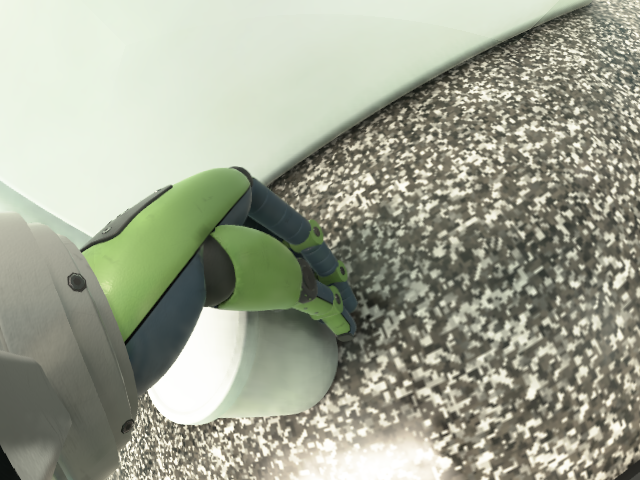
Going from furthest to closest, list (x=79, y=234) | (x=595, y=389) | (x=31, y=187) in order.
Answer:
(x=79, y=234) > (x=31, y=187) > (x=595, y=389)

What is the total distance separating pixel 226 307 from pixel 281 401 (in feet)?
0.32

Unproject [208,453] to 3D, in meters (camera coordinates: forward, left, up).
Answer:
(0.208, 0.107, -0.205)

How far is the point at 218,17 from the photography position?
0.17 metres

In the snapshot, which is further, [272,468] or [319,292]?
[272,468]

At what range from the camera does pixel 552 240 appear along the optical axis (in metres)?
0.15

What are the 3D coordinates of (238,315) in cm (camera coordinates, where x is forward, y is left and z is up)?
(12.8, 3.8, -3.5)

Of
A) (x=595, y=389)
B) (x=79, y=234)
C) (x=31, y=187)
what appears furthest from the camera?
(x=79, y=234)

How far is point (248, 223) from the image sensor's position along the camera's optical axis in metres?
0.15

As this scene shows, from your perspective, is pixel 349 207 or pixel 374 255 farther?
pixel 349 207

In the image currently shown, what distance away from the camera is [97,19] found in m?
0.13

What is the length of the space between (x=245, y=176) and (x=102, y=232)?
70mm

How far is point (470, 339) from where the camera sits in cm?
15.5

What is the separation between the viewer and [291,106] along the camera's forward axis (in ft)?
0.82

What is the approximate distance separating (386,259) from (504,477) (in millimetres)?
175

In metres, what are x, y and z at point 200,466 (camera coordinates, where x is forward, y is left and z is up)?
(0.205, 0.118, -0.223)

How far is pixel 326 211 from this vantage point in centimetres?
26.5

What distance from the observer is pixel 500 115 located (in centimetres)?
20.8

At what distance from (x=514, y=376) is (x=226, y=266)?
0.547 feet

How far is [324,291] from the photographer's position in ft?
0.49

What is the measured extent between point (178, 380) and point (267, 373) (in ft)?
0.17

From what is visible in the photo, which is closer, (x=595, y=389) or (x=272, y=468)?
(x=595, y=389)

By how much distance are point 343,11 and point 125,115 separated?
211mm
